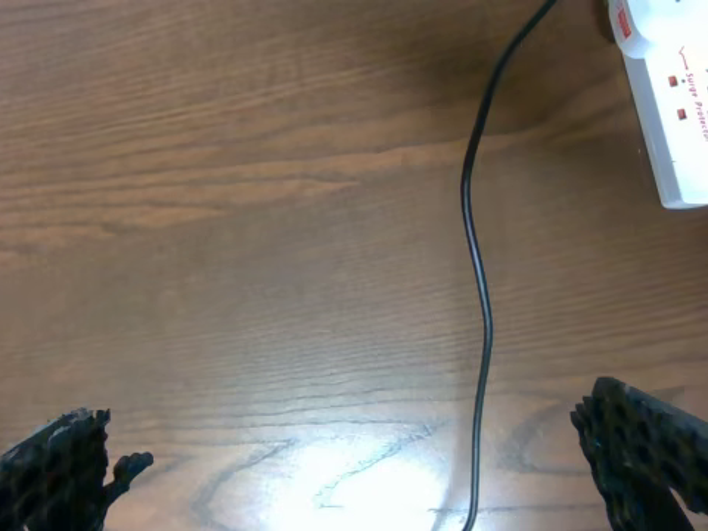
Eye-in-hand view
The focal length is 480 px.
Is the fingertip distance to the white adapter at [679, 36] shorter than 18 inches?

yes

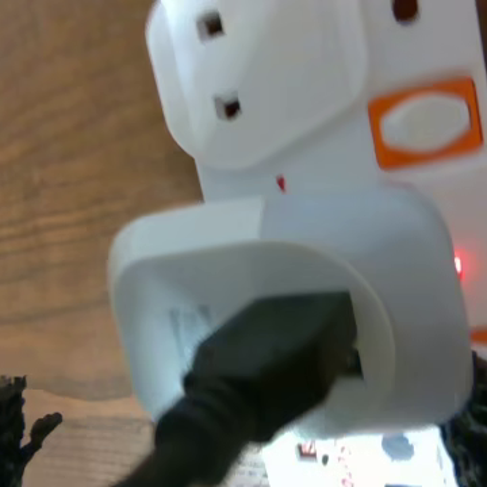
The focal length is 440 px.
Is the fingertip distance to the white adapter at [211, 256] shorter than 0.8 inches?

no

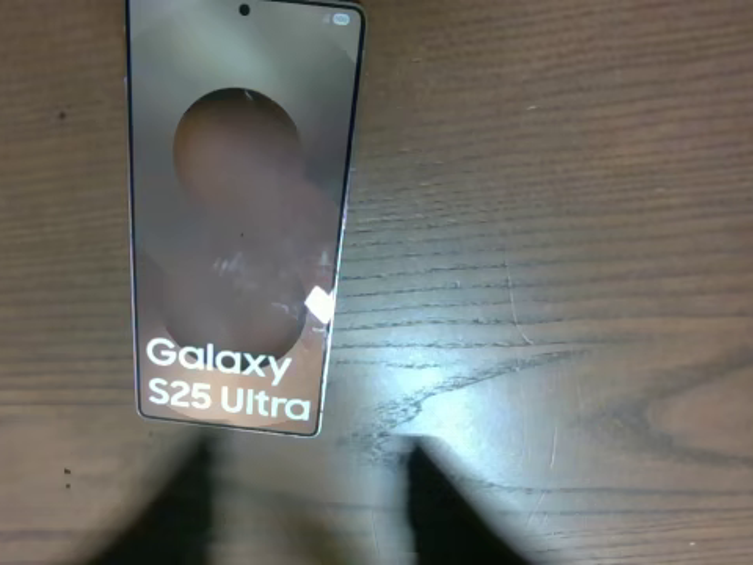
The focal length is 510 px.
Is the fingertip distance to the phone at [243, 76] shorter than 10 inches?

yes

